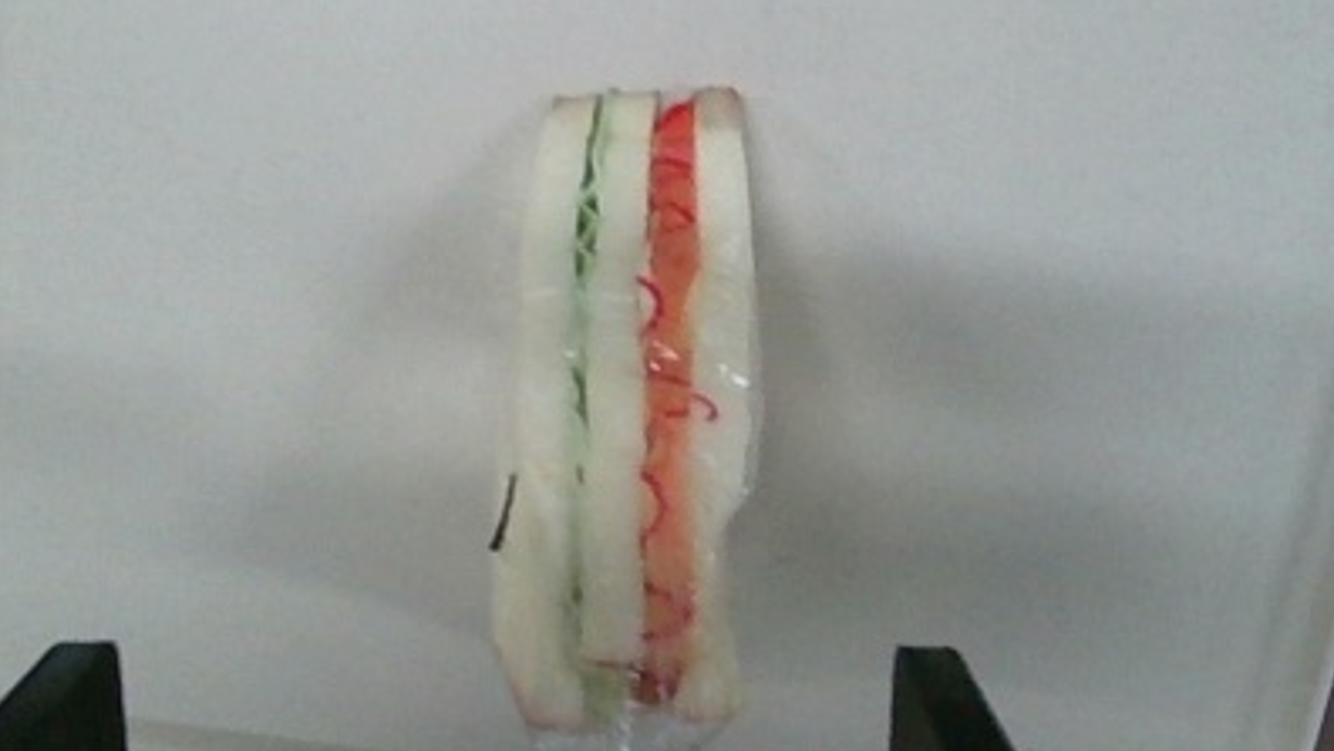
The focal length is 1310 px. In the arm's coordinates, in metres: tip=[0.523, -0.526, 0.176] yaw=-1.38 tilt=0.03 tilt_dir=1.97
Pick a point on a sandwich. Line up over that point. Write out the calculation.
Sandwich: at (624, 429)
Going straight down, the gripper lands at: (575, 385)
Gap right in the picture ~ 0.010 m
Gap up in the picture ~ -0.009 m
Picture right, in the arm's axes = (cos(yaw), sin(yaw)) = (cos(-1.38), sin(-1.38)) = (0.190, -0.982)
Picture up, in the arm's axes = (-sin(yaw), cos(yaw)) = (0.982, 0.190)
Move = gap right * picture right + gap up * picture up = 0.010 * (0.190, -0.982) + (-0.009) * (0.982, 0.190) = (-0.007, -0.012) m
Goal = tip + move = (0.523, -0.526) + (-0.007, -0.012) = (0.516, -0.538) m
Distance to move = sqrt((-0.007)**2 + (-0.012)**2) = 0.014 m
Lined up before the move (within 0.02 m)? 0.014 < 0.02, so yes
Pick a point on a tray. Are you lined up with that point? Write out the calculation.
Tray: at (200, 264)
Going straight down, the gripper lands at: (575, 385)
Gap right in the picture ~ -0.098 m
Gap up in the picture ~ 0.018 m
Picture right, in the arm's axes = (cos(yaw), sin(yaw)) = (cos(-1.38), sin(-1.38)) = (0.190, -0.982)
Picture up, in the arm's axes = (-sin(yaw), cos(yaw)) = (0.982, 0.190)
Move = gap right * picture right + gap up * picture up = -0.098 * (0.190, -0.982) + 0.018 * (0.982, 0.190) = (-0.001, 0.100) m
Goal = tip + move = (0.523, -0.526) + (-0.001, 0.100) = (0.522, -0.426) m
Distance to move = sqrt((-0.001)**2 + 0.100**2) = 0.100 m
Lined up (within 0.02 m)? 0.100 >= 0.02, so no
